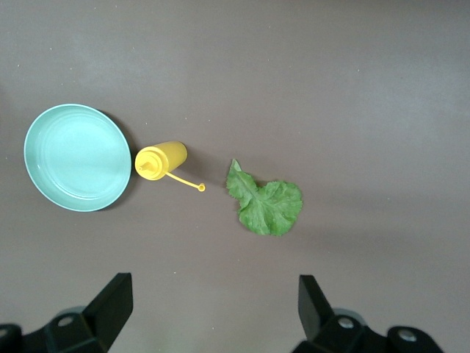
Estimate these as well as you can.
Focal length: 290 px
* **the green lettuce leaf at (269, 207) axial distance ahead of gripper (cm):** 37.3
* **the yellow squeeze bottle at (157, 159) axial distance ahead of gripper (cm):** 23.2
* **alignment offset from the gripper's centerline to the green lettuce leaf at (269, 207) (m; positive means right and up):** 0.077, -0.040
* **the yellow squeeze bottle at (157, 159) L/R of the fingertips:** left
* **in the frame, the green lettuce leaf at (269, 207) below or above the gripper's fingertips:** above
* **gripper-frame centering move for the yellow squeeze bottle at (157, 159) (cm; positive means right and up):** -9.5, 5.8
